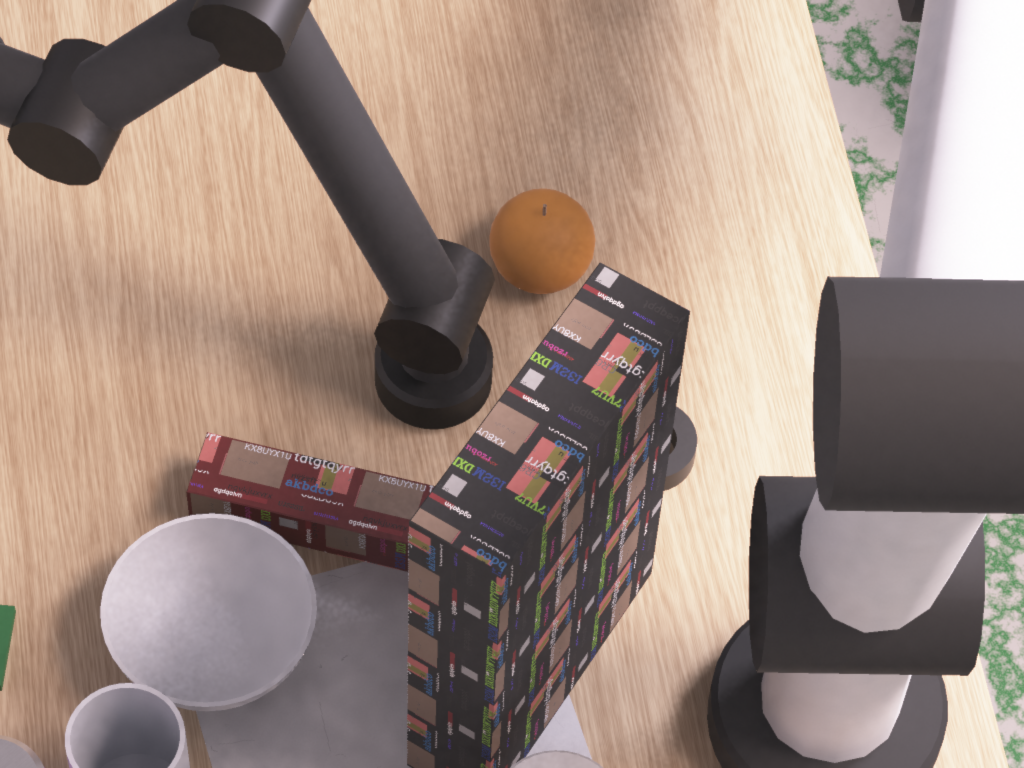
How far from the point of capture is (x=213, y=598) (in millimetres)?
2019

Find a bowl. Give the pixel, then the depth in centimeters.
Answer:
[209,611], 201.4 centimeters

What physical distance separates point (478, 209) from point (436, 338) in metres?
0.20

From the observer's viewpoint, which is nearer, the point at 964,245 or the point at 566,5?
the point at 964,245

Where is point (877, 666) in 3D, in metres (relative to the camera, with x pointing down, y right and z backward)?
(0.156, 0.202, -1.801)

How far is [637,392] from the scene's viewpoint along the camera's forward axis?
175.7 cm

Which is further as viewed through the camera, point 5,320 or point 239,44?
point 5,320

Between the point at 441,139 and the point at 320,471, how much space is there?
292 mm

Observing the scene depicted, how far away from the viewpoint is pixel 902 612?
1.74 meters

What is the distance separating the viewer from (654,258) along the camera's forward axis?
2163mm

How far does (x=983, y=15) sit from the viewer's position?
1731mm

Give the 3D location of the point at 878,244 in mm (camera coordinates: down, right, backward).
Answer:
(-138, 363, -3223)

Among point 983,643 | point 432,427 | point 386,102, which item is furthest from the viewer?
point 983,643

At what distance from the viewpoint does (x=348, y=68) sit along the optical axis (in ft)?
7.33

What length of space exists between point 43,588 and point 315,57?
406mm

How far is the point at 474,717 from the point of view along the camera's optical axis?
1.85 metres

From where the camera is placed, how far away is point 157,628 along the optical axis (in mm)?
2006

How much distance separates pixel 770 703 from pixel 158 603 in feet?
1.26
